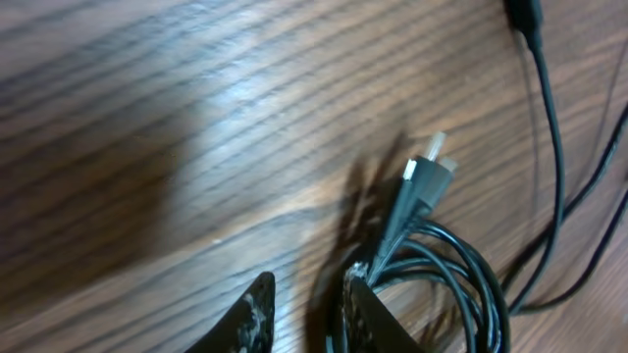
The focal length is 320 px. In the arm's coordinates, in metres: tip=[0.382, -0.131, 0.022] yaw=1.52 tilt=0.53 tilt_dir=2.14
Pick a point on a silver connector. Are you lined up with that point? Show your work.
Silver connector: pixel (437, 141)
Where the gripper would land: (278, 252)
Error right in the image ≈ 0.078 m
Error up in the image ≈ 0.041 m
Image right, in the arm's axes = (cos(yaw), sin(yaw)) = (cos(1.52), sin(1.52)) = (0.051, 0.999)
Image up, in the arm's axes = (-sin(yaw), cos(yaw)) = (-0.999, 0.051)
Move = error right × image right + error up × image up = 0.078 × (0.051, 0.999) + 0.041 × (-0.999, 0.051) = (-0.037, 0.080) m
New position = tip + move = (0.382, -0.131) + (-0.037, 0.080) = (0.345, -0.051) m
Length of the move = √((-0.037)² + 0.080²) = 0.088 m
Lined up (within 0.02 m)? 0.088 ≥ 0.02, so no
